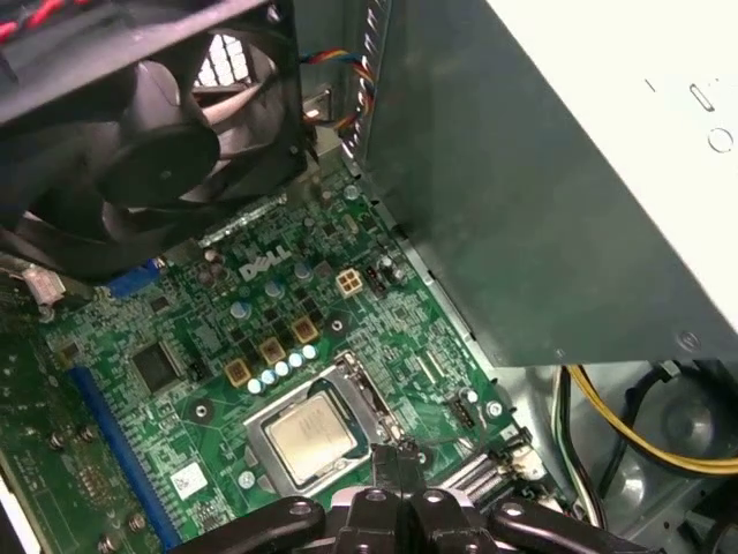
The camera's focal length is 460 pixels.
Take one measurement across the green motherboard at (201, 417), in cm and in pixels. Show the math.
True span ≈ 18.0 cm
Endpoints: (25, 505), (436, 301)
Span in the image = √((436 - 25)² + (505 - 301)²) = 459 px
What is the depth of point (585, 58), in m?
0.10
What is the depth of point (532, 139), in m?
0.12
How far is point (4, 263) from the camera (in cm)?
18.5
